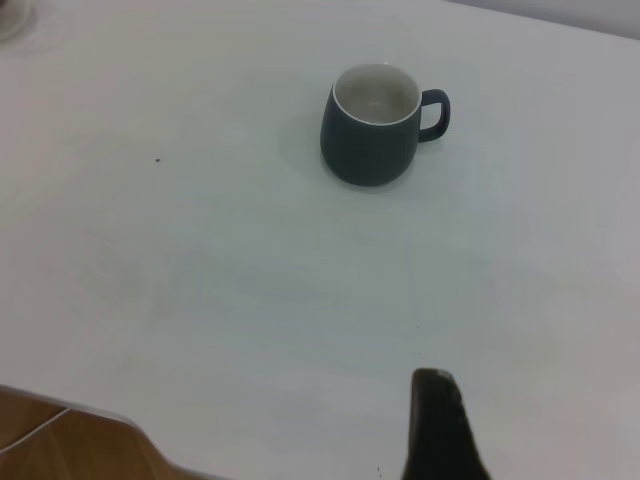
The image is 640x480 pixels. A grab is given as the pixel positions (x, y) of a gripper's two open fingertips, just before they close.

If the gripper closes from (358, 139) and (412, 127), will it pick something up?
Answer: No

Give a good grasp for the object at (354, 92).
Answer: [[323, 106], [422, 121]]

